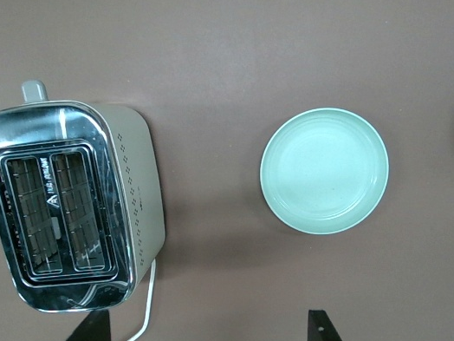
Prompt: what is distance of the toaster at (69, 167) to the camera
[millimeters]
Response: about 383 millimeters

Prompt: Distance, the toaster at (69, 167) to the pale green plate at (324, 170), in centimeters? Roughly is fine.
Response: about 37 centimeters

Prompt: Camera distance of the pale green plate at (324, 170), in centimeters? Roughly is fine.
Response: about 54 centimeters

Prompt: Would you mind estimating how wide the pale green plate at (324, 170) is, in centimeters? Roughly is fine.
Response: about 20 centimeters

